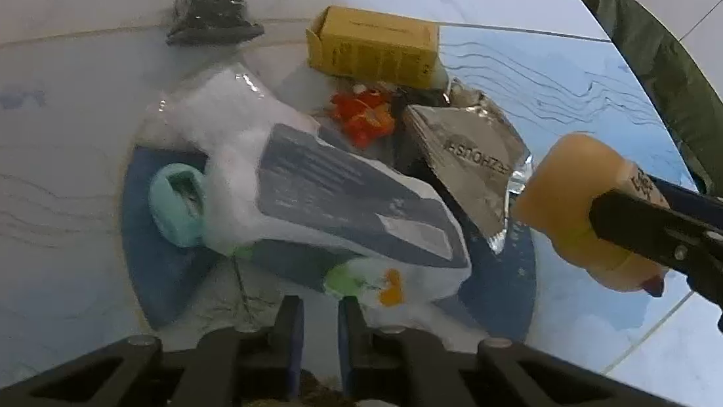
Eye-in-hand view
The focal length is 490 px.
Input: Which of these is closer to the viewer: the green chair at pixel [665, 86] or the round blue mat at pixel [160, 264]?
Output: the round blue mat
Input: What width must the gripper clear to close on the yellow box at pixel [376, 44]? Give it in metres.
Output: ~0.045 m
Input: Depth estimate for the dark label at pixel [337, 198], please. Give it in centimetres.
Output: ~19.7 cm
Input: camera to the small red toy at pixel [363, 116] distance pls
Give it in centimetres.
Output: ~27.7 cm
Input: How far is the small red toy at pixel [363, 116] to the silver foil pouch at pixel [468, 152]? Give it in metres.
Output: ~0.063 m
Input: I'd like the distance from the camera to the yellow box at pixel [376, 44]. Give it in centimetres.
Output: ~27.7 cm
